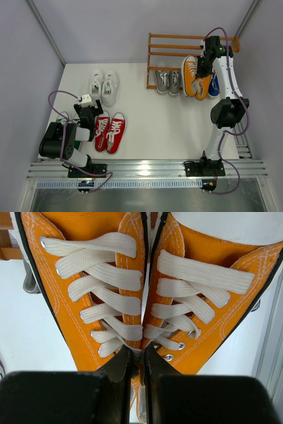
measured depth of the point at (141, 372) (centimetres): 13
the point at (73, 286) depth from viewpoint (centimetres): 11
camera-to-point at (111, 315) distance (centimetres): 12
